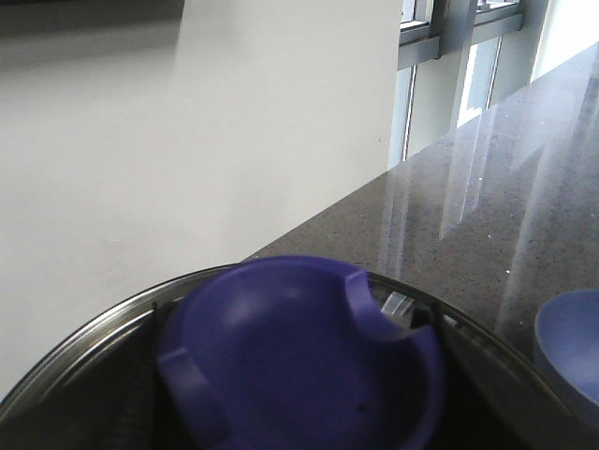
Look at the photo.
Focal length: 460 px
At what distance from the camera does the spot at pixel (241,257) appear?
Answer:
about 539 mm
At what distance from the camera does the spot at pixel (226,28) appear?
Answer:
about 421 mm
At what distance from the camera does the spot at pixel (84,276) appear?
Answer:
about 386 mm
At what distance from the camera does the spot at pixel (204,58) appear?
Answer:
about 412 mm
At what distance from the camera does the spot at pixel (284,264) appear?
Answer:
about 111 mm
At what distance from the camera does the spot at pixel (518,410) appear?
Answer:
about 72 mm
